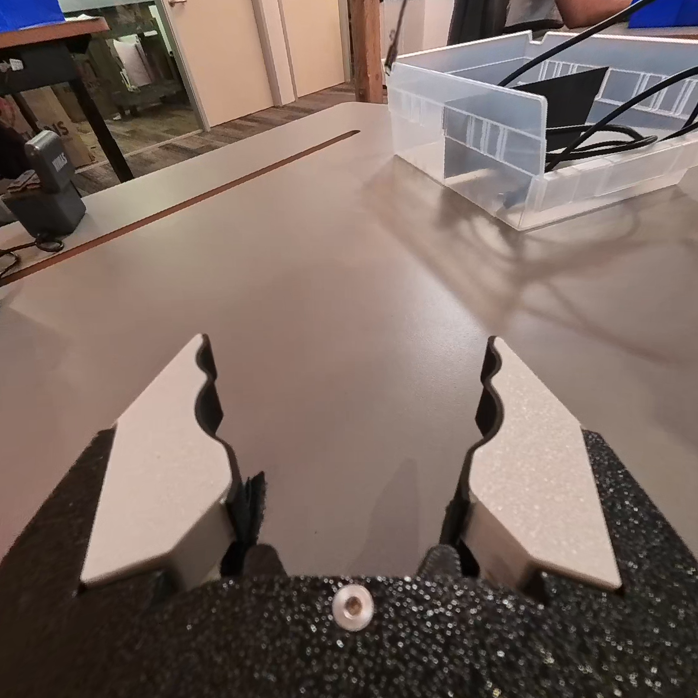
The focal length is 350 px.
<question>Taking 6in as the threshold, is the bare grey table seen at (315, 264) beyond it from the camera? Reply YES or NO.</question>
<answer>YES</answer>
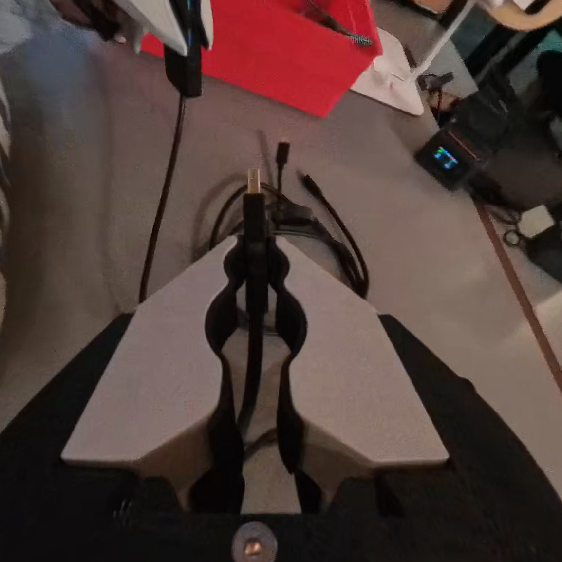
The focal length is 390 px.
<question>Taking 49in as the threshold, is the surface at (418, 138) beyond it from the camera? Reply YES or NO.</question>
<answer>NO</answer>
